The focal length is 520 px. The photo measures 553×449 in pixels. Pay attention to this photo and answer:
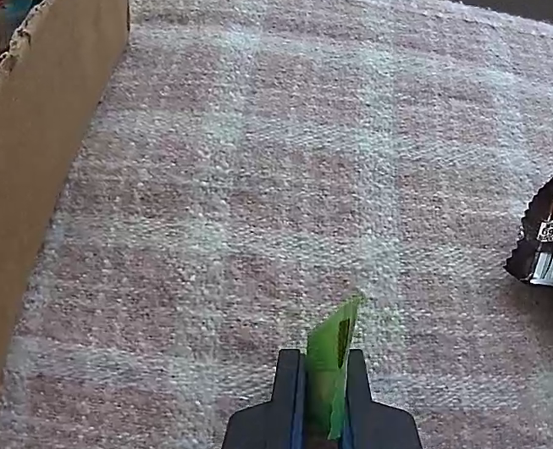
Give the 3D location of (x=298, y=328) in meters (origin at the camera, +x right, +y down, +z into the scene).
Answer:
(0.006, 0.027, 0.133)

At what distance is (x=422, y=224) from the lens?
0.488 feet

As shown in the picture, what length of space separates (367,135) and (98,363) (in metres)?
0.10

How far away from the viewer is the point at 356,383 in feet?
0.34

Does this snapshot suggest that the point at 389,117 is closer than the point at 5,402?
No

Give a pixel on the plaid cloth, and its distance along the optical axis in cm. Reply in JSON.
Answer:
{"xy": [289, 141], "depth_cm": 15.9}

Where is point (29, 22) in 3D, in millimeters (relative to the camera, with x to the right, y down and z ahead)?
(-52, -41, 94)

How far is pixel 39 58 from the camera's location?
102 mm

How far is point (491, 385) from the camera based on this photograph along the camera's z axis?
0.13m

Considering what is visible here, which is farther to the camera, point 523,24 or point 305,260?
point 523,24

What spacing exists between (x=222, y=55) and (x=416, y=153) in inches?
2.90

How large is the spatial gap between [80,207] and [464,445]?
125 millimetres

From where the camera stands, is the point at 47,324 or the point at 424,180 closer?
the point at 47,324

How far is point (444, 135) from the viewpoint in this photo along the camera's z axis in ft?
0.54

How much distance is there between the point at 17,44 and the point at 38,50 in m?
0.01

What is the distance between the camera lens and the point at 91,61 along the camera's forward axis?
142 millimetres

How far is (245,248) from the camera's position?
0.466 ft

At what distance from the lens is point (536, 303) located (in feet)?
0.46
